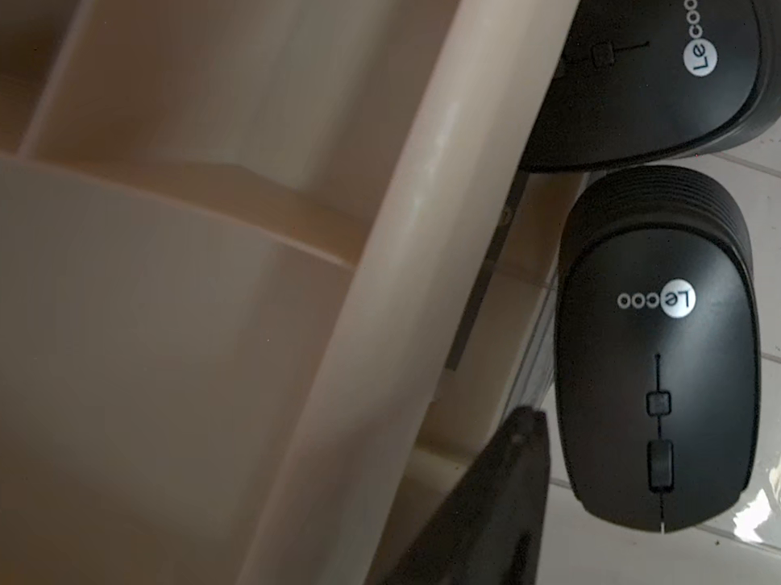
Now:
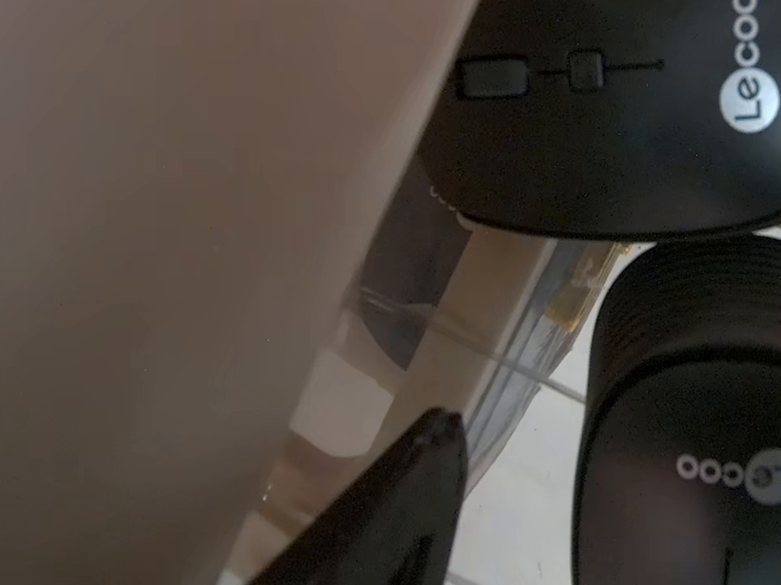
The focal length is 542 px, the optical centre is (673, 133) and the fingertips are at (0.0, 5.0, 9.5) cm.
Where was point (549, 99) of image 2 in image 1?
[581, 76]
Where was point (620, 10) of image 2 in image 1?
[620, 17]
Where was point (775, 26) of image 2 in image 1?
[709, 15]
